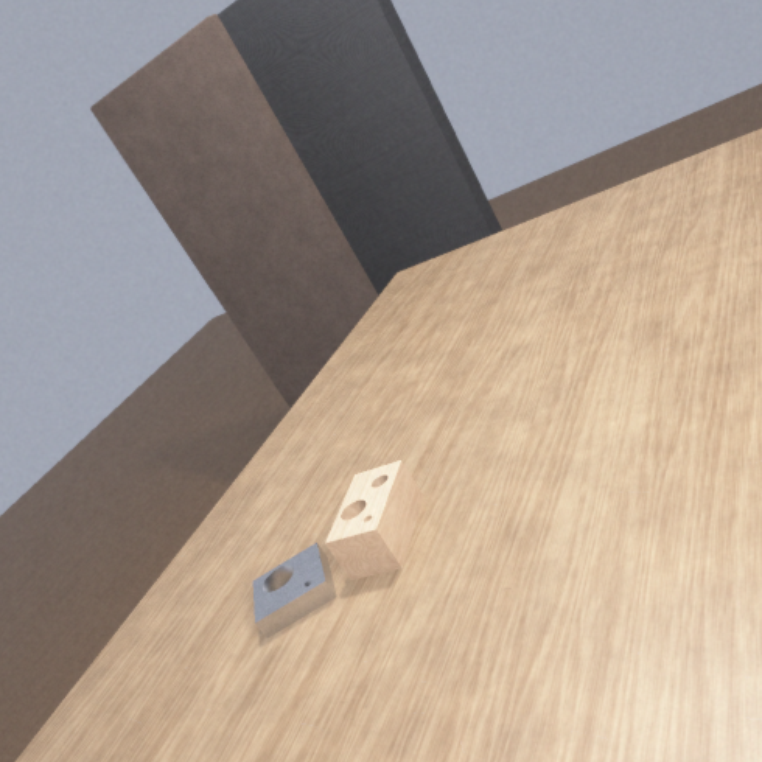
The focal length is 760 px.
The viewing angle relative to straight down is 70 degrees.
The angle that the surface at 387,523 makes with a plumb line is 1 degree.
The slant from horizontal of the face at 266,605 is 1 degree.
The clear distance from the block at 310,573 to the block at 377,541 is 2.0 cm.
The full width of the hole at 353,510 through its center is 3.3 cm.
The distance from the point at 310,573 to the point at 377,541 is 9.9 cm.
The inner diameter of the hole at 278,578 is 4.2 cm.
